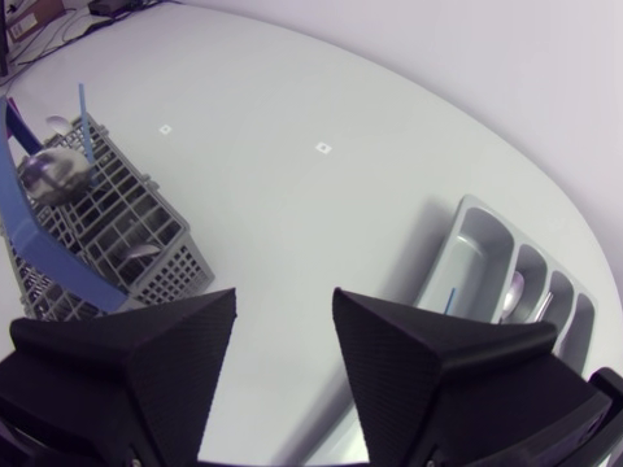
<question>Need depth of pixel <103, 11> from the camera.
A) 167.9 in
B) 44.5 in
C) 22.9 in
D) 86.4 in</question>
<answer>C) 22.9 in</answer>
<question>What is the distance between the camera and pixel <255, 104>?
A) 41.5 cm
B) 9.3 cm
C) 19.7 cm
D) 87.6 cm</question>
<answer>A) 41.5 cm</answer>
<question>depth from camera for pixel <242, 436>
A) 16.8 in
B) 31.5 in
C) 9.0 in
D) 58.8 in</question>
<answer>C) 9.0 in</answer>
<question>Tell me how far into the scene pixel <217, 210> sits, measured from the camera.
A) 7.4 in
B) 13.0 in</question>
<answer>B) 13.0 in</answer>
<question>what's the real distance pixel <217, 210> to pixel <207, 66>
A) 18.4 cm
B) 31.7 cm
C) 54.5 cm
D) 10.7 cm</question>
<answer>B) 31.7 cm</answer>
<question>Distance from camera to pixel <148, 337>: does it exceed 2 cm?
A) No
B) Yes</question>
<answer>B) Yes</answer>
